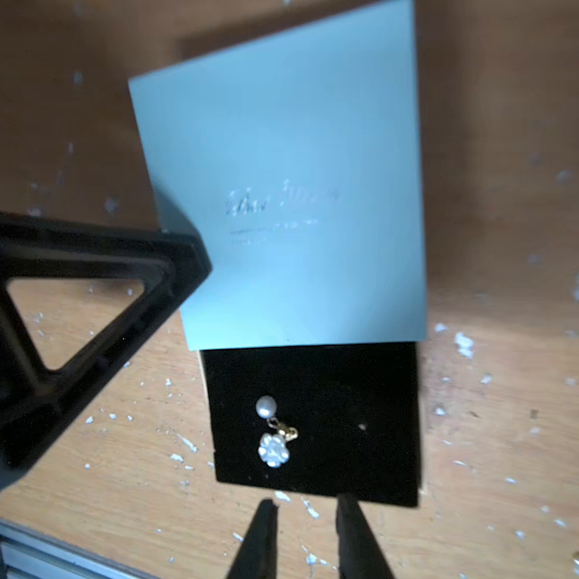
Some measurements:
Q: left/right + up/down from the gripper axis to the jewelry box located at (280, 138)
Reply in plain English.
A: Move 10 millimetres left and 84 millimetres up.
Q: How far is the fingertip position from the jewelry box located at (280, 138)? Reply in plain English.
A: 104 millimetres from the fingertips.
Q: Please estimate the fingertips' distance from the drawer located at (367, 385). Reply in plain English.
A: That's about 48 millimetres.
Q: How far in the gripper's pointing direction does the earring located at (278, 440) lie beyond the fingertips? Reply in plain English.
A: Roughly 45 millimetres.
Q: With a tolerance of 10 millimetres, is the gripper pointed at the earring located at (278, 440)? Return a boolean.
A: False
